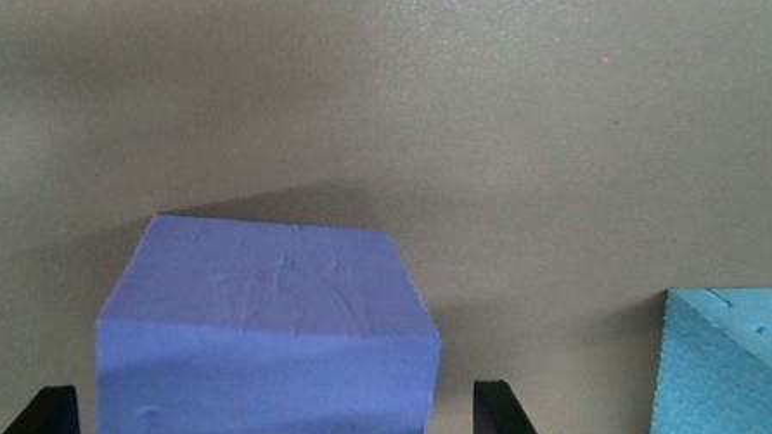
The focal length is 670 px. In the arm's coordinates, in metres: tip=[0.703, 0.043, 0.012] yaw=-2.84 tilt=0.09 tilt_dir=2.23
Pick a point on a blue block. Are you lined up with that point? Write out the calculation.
Blue block: pixel (269, 351)
Where the gripper would land: (276, 394)
Error right in the picture ≈ 0.001 m
Error up in the picture ≈ 0.034 m
Picture right, in the arm's axes = (cos(yaw), sin(yaw)) = (cos(-2.84), sin(-2.84)) = (-0.955, -0.297)
Picture up, in the arm's axes = (-sin(yaw), cos(yaw)) = (0.297, -0.955)
Move = error right × picture right + error up × picture up = 0.001 × (-0.955, -0.297) + 0.034 × (0.297, -0.955) = (0.009, -0.033) m
Goal = tip + move = (0.703, 0.043) + (0.009, -0.033) = (0.712, 0.010) m
Distance to move = √(0.009² + (-0.033)²) = 0.034 m
Lined up (within 0.02 m)? 0.034 ≥ 0.02, so no
